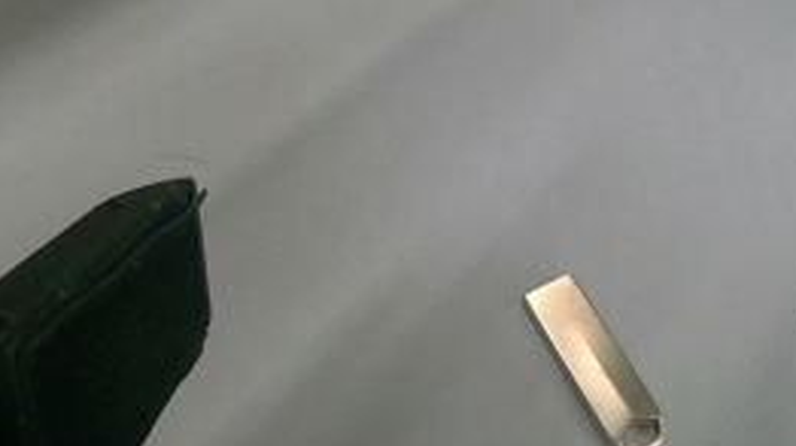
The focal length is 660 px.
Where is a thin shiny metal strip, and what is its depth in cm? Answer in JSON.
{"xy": [627, 414], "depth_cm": 12.9}
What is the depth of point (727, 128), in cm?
17.1
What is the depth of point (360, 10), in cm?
18.6
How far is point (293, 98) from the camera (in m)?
0.17
